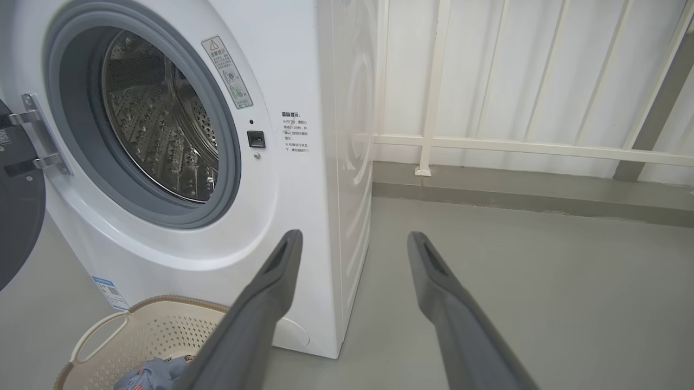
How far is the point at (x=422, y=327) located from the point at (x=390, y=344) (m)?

0.084 meters

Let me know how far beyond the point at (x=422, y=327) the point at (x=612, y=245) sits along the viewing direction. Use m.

0.219 meters

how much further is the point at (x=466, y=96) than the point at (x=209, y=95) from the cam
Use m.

0.693 meters

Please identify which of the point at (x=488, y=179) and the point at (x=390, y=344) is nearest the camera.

the point at (x=390, y=344)

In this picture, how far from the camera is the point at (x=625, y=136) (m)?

0.966 meters

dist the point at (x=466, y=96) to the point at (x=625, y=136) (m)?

0.630 meters

